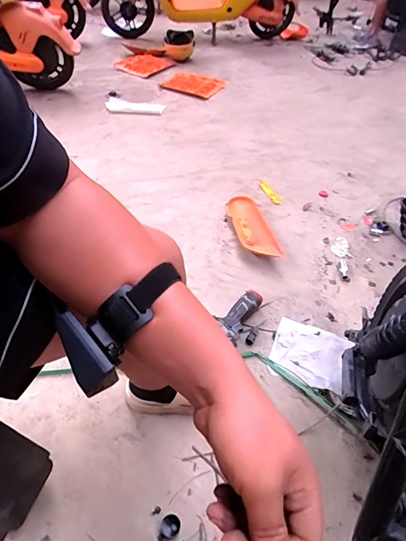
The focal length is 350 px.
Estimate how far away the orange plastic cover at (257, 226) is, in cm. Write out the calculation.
Edge pixels: (236, 196), (272, 257)
Real size ≈ 24.4 cm
Size in the image = √((272 − 236)² + (257 − 196)²) = 71 px
Distance from the camera = focal length × real size ÷ size in the image = 350 × 24.4 ÷ 71 = 120.3 cm
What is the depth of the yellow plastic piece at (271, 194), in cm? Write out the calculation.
Edge pixels: (259, 181), (280, 203)
Real size ≈ 12.2 cm
Size in the image = √((280 − 259)² + (203 − 181)²) = 30 px
Distance from the camera = focal length × real size ÷ size in the image = 350 × 12.2 ÷ 30 = 142.3 cm
